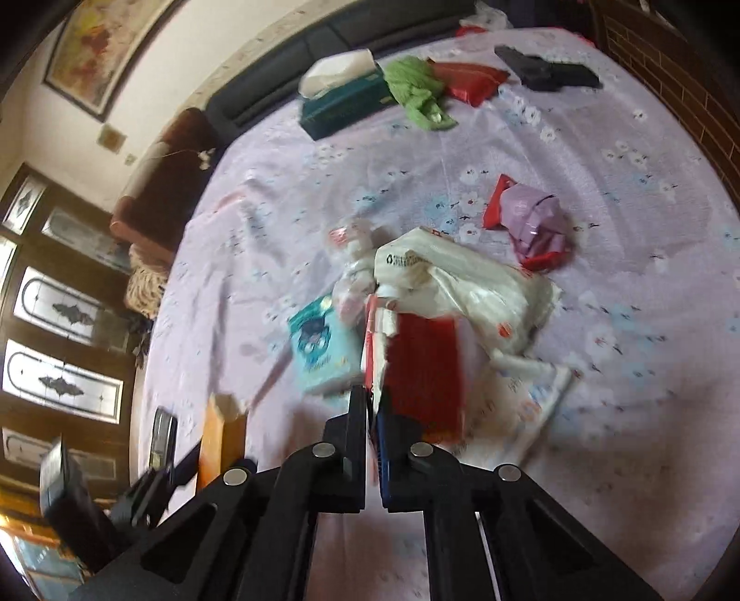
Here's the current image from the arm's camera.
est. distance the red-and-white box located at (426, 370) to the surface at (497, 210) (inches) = 5
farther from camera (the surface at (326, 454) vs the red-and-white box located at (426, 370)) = red-and-white box located at (426, 370)
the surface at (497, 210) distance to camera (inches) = 7
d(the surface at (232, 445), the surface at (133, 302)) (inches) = 117
